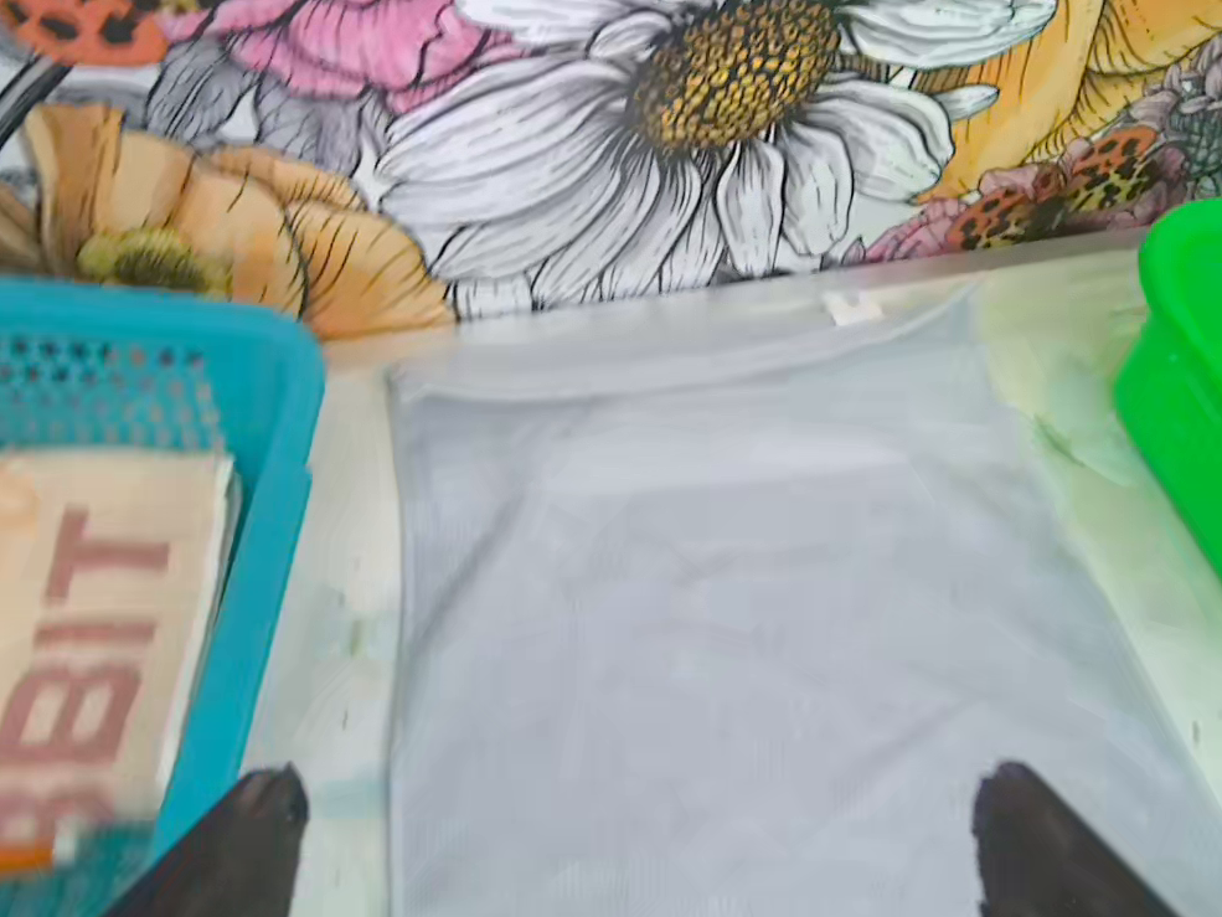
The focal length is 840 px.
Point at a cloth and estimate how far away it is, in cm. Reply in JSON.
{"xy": [757, 612], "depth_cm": 38.2}
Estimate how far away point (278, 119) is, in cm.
35.6
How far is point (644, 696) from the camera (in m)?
0.35
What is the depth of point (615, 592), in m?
0.38
